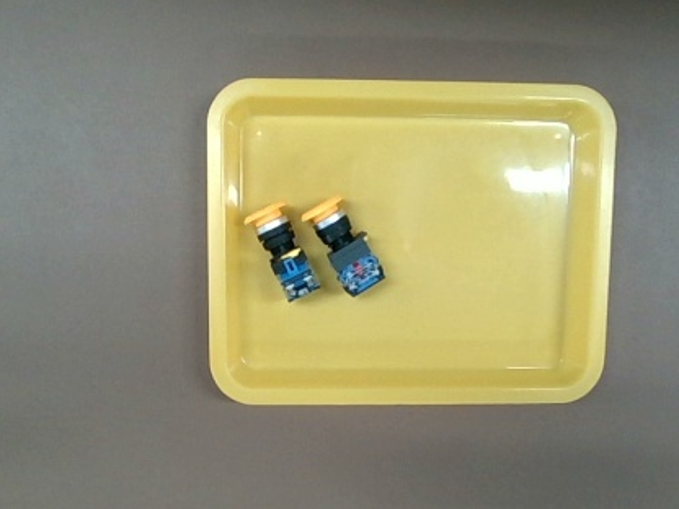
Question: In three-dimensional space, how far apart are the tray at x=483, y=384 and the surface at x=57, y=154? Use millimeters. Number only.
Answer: 408

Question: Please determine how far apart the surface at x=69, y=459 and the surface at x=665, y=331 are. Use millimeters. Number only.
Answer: 540

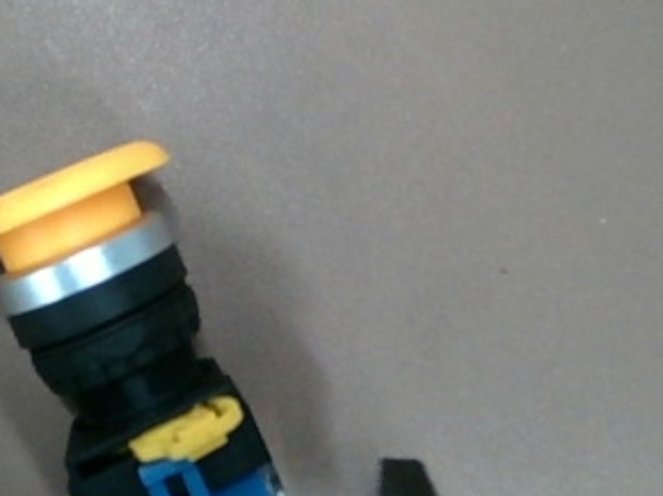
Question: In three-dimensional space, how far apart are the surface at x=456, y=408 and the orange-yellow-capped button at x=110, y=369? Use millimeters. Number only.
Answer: 72

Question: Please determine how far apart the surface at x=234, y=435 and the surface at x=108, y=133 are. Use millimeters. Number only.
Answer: 59

